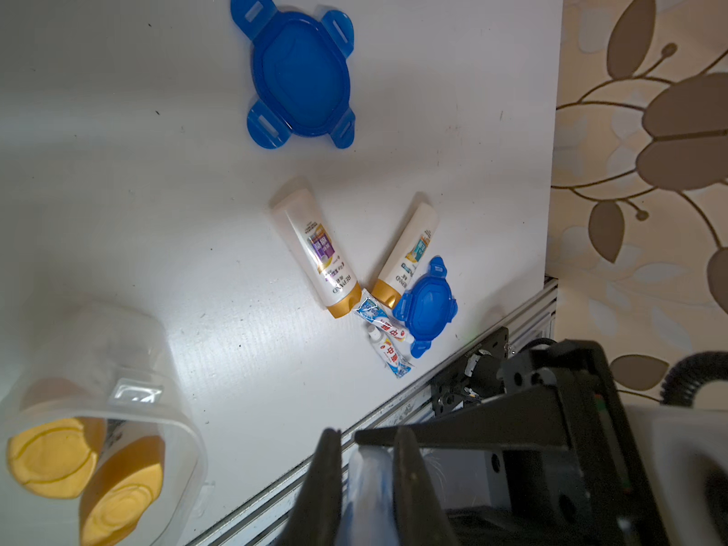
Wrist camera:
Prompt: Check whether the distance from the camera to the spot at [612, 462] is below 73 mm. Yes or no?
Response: no

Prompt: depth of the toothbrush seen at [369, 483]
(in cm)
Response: From where the picture was taken, the toothbrush seen at [369, 483] is about 7.1 cm away.

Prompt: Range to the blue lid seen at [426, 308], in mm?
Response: Measured from the camera, the blue lid seen at [426, 308] is 400 mm away.

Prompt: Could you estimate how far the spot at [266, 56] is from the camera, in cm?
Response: The camera is separated from the spot at [266, 56] by 23.3 cm.

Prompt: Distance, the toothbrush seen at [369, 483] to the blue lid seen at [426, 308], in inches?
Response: The toothbrush seen at [369, 483] and the blue lid seen at [426, 308] sit about 13.3 in from each other.

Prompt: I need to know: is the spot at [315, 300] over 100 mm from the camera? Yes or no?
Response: yes

